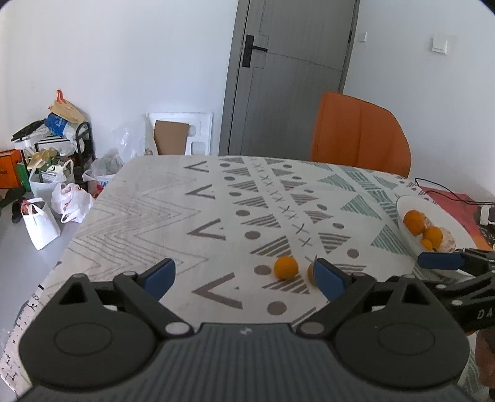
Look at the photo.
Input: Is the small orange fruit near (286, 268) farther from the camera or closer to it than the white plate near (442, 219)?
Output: Closer.
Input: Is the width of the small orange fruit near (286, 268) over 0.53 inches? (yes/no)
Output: Yes.
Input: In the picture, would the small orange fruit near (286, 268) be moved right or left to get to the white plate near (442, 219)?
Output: Right.
